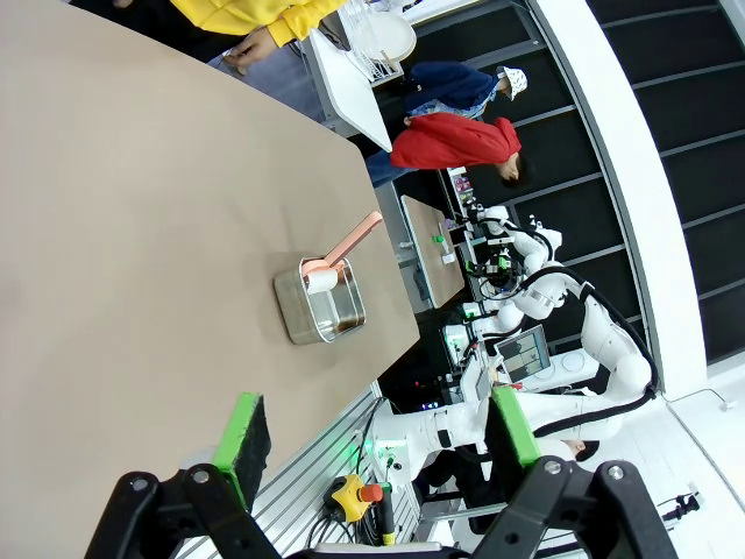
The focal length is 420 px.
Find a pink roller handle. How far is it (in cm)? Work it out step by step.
Pixel: (368, 224)
Edge pixels: (327, 263), (379, 213)
Size in pixels = √((379 - 327)² + (263 - 213)²) = 72 px
Real size ≈ 10.7 cm
Distance from the camera = focal length × real size / size in pixels = 420 × 10.7 / 72 = 62.4 cm
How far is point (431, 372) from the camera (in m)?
2.033
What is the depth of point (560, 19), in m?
3.571
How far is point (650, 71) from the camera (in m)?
3.363
